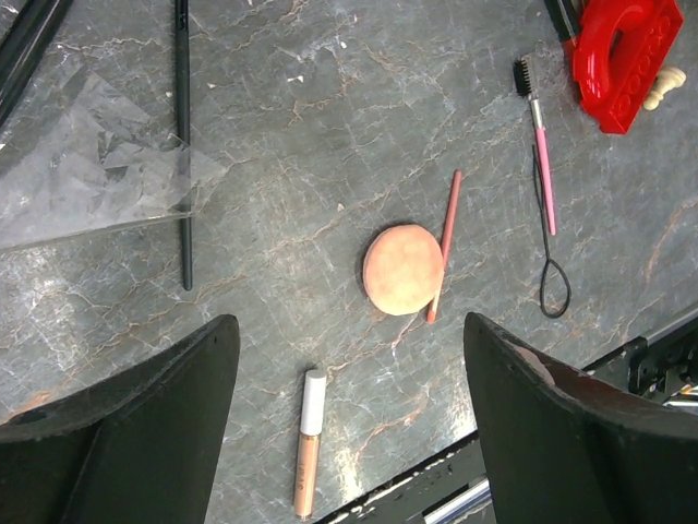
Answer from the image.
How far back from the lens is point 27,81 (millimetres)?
197 mm
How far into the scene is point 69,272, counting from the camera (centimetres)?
22.6 cm
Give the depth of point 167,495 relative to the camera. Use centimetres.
9.0 cm
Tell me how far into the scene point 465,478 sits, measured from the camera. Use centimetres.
39.2 cm
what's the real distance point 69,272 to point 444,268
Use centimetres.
22.2 cm
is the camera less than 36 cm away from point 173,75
yes
